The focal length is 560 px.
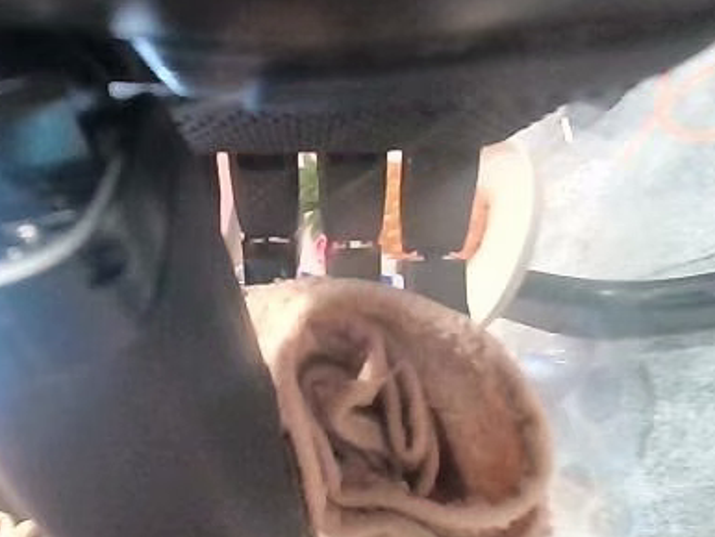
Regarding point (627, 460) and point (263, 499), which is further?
point (627, 460)

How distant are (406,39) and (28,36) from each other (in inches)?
1.26

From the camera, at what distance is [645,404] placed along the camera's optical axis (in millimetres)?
715

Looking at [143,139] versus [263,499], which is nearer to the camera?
[143,139]

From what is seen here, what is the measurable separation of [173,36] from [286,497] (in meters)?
0.058

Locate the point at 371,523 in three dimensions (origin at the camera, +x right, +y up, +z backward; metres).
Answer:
(0.002, -0.035, -0.075)

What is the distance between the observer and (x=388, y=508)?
0.075m

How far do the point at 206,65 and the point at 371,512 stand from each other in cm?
5.9

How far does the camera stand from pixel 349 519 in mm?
75

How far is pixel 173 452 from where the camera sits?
0.193 ft

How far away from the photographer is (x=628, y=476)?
2.300 feet

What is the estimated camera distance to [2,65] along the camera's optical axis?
0.150 ft

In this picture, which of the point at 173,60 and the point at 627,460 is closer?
the point at 173,60

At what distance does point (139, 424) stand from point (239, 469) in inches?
0.62

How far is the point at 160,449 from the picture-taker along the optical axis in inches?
2.28

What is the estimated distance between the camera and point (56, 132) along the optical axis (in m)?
0.046

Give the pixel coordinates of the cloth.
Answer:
(421,447)

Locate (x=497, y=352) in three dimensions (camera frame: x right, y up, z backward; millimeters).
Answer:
(19, -12, -80)
